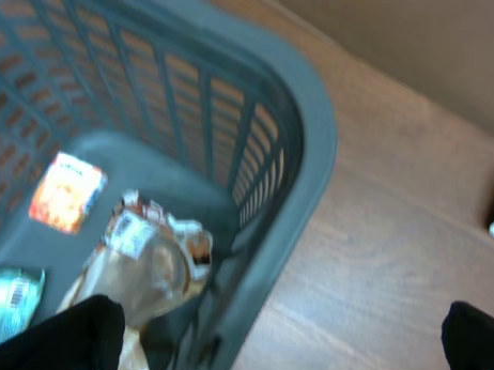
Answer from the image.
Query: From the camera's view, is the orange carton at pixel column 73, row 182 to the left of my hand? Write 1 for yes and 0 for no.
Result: 1
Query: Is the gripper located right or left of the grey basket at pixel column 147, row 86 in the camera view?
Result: right
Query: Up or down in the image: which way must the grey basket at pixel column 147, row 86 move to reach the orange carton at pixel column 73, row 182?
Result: down
